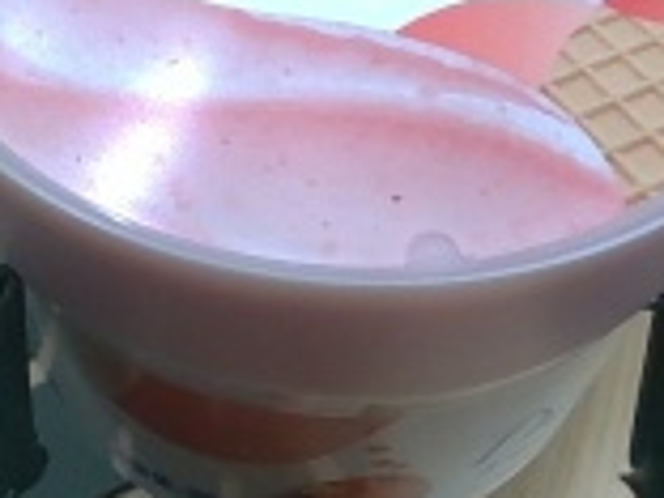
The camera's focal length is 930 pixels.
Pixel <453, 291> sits 7 cm from the camera.
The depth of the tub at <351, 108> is 7 cm.
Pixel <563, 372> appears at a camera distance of 9 cm.
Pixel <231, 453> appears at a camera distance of 9 cm.
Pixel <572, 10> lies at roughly 8 cm from the camera.
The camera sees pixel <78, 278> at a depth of 8 cm.
